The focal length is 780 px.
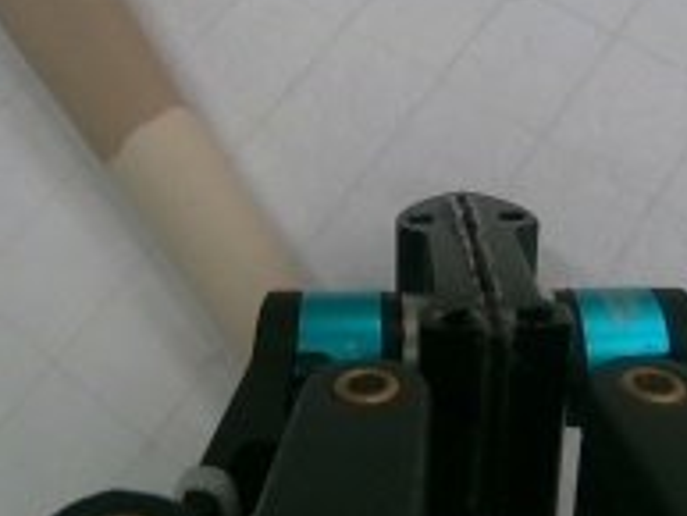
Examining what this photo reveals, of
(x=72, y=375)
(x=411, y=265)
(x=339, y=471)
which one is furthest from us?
(x=72, y=375)

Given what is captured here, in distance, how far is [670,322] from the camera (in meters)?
0.071

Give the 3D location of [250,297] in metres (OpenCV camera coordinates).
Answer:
(-0.013, 0.005, 0.109)

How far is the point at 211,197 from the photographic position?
0.118 meters

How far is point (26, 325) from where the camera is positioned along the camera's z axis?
0.118 metres

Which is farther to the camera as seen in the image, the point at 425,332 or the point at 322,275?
the point at 322,275

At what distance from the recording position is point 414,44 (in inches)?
5.10

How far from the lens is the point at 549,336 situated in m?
0.069

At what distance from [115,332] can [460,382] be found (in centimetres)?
6.4

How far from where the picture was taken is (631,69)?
12.4 cm

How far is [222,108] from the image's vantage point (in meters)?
0.129

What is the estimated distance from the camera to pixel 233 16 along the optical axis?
135mm

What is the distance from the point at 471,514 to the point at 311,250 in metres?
0.053

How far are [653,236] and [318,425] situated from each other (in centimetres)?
7.3

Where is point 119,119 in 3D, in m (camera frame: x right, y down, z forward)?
(-0.035, -0.022, 0.124)

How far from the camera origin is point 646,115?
121mm

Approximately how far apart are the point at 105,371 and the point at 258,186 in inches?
1.41

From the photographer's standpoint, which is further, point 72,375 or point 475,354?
point 72,375

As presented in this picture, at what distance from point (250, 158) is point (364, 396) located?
0.069 metres

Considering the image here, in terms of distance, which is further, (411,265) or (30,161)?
(30,161)

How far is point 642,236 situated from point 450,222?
0.041 meters

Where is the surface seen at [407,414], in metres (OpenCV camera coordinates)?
(0.005, 0.012, 0.061)

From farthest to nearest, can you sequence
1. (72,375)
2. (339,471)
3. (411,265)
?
(72,375), (411,265), (339,471)
